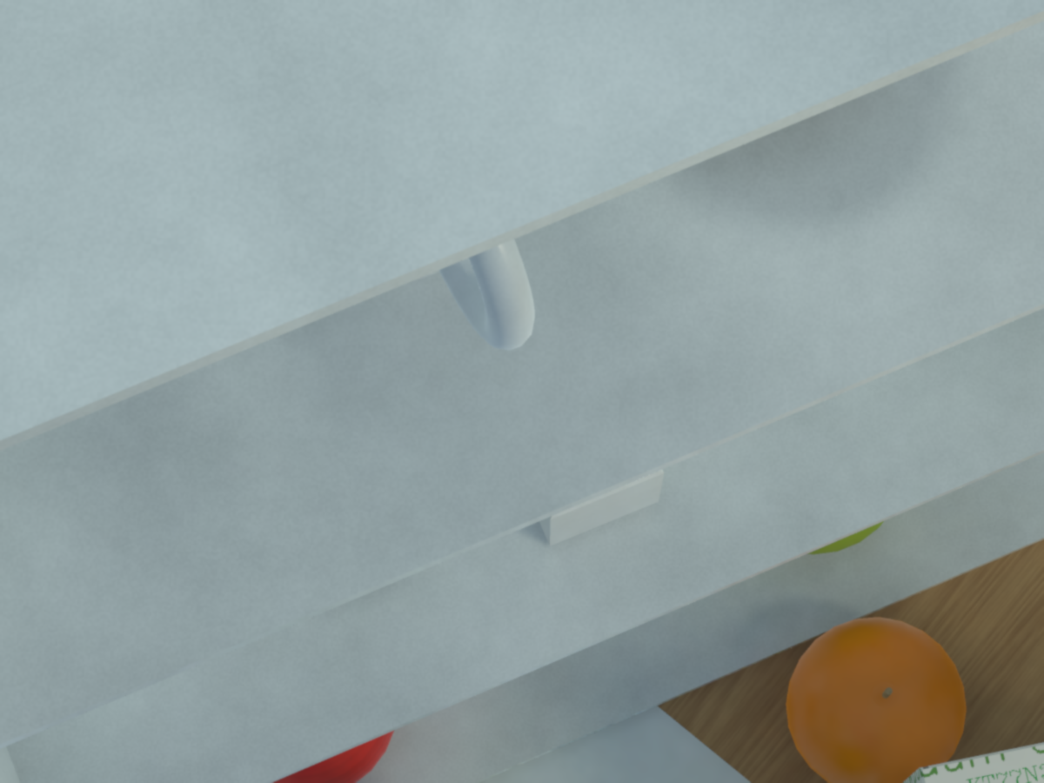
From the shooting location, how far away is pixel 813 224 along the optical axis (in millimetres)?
655

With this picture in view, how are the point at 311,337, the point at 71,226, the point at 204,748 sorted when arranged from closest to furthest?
the point at 71,226
the point at 311,337
the point at 204,748

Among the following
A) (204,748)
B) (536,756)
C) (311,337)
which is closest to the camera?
(311,337)

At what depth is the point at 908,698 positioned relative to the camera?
101.6 centimetres

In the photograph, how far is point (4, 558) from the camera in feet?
2.090

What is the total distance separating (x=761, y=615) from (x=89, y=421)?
1.570ft

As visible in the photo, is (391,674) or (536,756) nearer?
(391,674)

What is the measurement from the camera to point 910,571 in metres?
1.082

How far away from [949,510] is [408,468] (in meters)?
0.485

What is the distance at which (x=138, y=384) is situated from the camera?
0.420 meters

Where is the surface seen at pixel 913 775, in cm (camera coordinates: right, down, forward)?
(12.7, 12.5, 93.1)

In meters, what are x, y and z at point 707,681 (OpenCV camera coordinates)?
(0.070, 0.109, 1.072)

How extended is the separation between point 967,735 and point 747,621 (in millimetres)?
92

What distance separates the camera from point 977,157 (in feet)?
2.162

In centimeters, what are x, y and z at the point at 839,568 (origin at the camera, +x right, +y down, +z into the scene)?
(12.0, 6.7, 108.2)

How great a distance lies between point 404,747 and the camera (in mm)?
1066

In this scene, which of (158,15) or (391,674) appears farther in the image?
(391,674)

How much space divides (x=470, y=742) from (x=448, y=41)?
2.167 ft

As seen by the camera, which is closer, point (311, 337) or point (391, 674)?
point (311, 337)

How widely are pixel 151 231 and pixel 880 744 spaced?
635 millimetres

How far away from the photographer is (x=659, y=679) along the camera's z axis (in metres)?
1.072

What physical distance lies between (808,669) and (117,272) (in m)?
0.641

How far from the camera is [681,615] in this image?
1.078 metres
